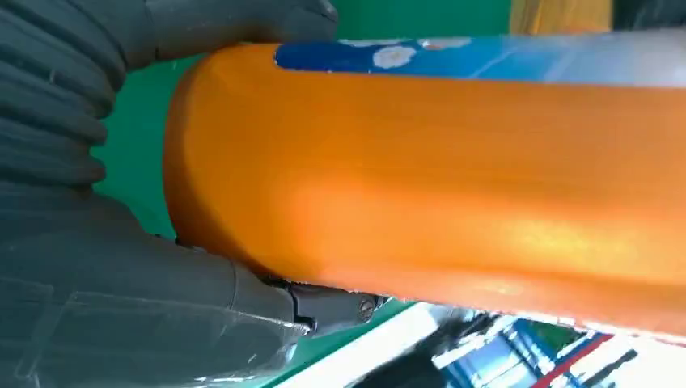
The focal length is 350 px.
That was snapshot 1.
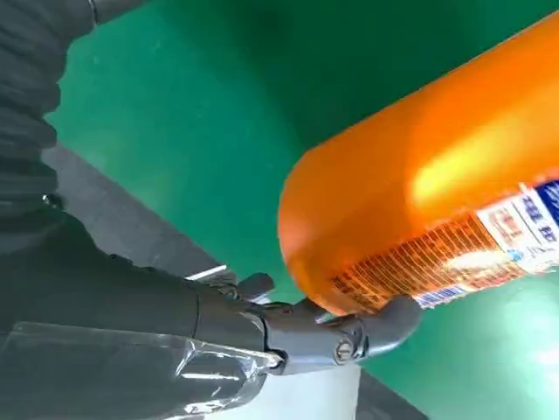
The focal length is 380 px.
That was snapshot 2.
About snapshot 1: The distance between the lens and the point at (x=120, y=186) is 0.30 m.
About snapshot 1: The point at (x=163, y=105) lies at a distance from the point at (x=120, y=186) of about 0.09 m.
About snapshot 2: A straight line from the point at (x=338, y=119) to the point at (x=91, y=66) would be 0.13 m long.
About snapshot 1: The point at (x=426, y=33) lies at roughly 0.33 m from the camera.
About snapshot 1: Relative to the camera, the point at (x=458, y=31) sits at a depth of 0.34 m.
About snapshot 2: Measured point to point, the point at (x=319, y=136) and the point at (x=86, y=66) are 0.13 m apart.
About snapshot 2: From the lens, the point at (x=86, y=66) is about 0.21 m away.
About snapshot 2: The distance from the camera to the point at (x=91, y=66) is 0.20 m.
